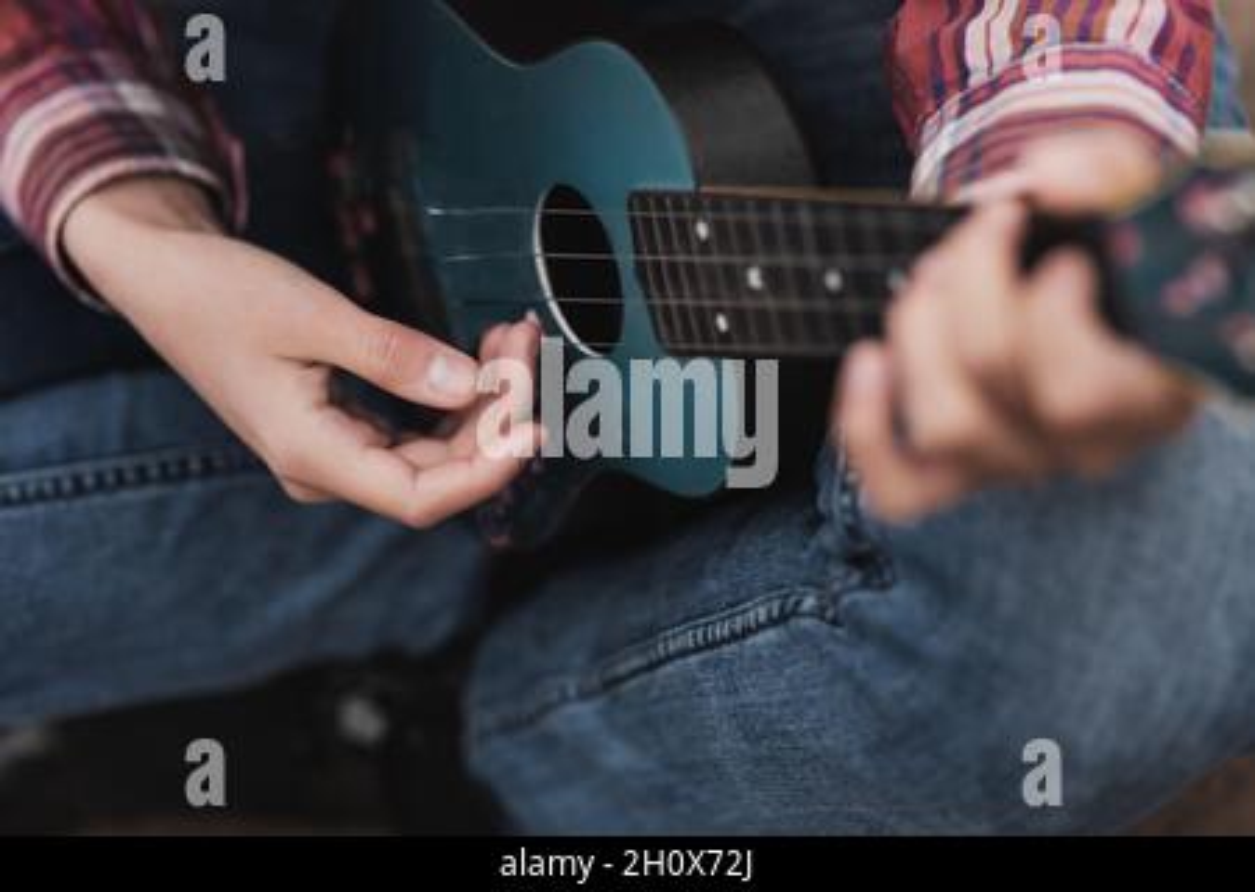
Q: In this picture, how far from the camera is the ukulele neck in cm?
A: Looking through the camera, the ukulele neck is about 72.5 cm away.
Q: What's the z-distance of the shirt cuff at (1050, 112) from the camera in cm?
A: In camera coordinates, the shirt cuff at (1050, 112) has a depth of 76.8 cm.
